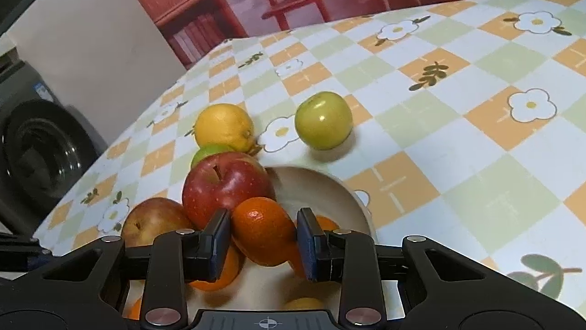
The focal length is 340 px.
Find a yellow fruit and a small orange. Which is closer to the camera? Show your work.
Yellow fruit: at (220, 123), depth: about 32.3 cm
Small orange: at (262, 231), depth: about 13.9 cm
Comparison: 13.9 < 32.3
Closer to the camera: small orange
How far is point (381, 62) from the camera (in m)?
0.35
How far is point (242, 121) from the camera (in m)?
0.33
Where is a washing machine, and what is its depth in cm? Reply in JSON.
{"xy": [17, 148], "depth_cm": 96.5}
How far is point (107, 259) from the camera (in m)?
0.08
